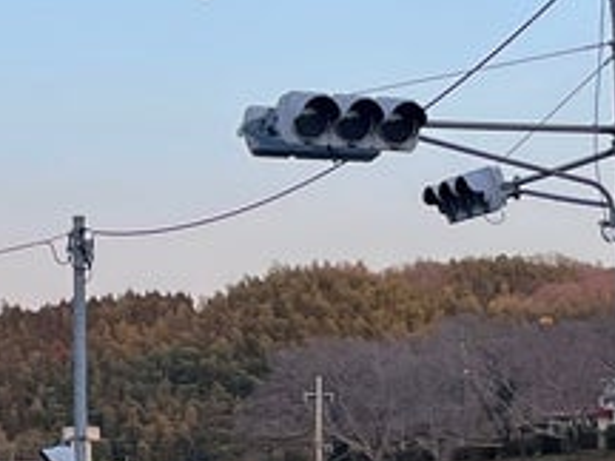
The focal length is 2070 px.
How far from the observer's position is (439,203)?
1497 cm

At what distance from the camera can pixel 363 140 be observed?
1365 cm

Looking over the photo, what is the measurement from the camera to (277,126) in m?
13.4

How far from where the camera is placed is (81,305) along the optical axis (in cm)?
2585

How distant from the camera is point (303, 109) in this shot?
43.6 ft

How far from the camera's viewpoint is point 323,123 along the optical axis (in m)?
13.5

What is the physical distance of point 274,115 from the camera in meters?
13.4

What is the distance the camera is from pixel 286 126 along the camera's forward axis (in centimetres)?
1332
